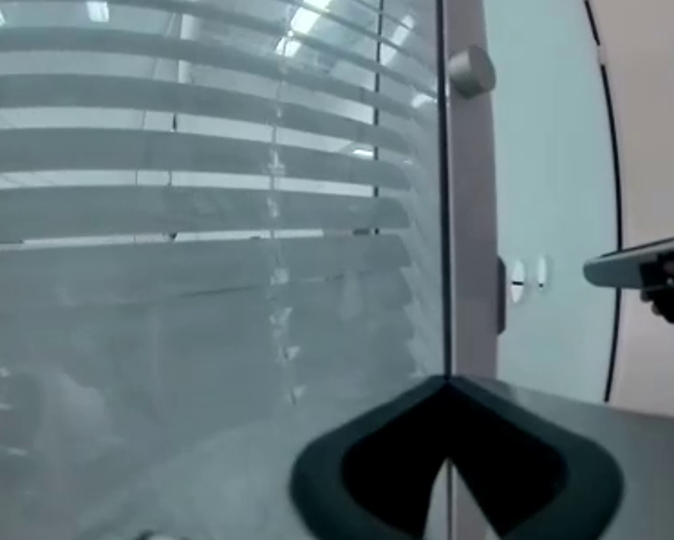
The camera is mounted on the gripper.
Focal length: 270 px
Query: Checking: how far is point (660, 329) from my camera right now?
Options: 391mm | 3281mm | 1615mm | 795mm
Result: 391mm
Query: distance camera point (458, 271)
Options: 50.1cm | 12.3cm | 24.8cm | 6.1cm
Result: 12.3cm
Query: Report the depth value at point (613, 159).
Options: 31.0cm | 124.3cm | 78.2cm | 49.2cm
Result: 49.2cm
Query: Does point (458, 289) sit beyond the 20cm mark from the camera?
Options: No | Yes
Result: No
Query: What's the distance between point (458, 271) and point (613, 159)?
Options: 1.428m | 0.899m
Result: 0.899m
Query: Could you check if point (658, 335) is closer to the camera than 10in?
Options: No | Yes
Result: No
